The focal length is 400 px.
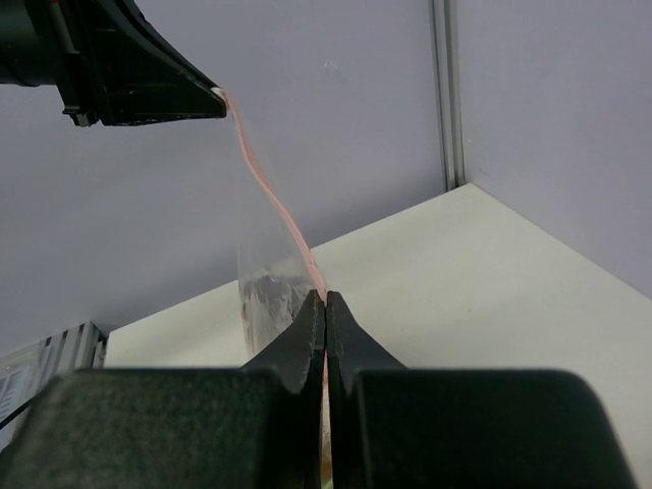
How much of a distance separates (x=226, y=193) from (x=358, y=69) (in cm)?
29.2

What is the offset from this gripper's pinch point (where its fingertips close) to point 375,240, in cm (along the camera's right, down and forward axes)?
(8.0, -3.3, 54.2)

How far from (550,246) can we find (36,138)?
2.425 ft

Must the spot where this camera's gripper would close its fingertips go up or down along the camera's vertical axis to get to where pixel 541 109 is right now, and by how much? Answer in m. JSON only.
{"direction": "up", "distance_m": 0.202}

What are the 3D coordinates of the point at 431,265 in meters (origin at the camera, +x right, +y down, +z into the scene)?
(0.155, 0.025, 0.612)

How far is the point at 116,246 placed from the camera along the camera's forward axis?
0.654 m

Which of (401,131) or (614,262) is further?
(401,131)

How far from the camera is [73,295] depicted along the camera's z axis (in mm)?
676

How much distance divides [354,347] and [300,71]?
590 mm

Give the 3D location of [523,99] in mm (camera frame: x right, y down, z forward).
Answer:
(265, -206, 544)

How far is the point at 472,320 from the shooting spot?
51.4 cm

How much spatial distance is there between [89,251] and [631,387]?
0.752 meters

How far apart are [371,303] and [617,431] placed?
312 millimetres

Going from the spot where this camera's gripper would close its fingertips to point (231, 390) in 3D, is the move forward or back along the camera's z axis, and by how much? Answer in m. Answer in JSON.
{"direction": "back", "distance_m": 0.116}

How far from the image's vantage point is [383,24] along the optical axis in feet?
1.979

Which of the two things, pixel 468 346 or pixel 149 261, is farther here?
pixel 149 261

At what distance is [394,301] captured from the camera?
0.573 m

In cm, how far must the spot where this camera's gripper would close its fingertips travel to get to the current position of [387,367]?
7.3

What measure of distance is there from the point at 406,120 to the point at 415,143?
0.049 m

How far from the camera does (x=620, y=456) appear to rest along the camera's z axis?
31mm

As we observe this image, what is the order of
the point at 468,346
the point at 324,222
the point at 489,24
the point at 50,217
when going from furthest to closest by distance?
the point at 324,222, the point at 50,217, the point at 489,24, the point at 468,346

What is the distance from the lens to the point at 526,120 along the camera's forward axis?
0.556 m

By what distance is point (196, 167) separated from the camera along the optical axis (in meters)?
0.629

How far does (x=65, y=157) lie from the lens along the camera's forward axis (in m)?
0.560

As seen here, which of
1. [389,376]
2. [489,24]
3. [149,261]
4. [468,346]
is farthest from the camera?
[149,261]

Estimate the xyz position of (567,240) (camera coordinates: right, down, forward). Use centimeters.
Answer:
(34.3, -1.1, 57.0)

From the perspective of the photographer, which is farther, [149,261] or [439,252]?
[149,261]
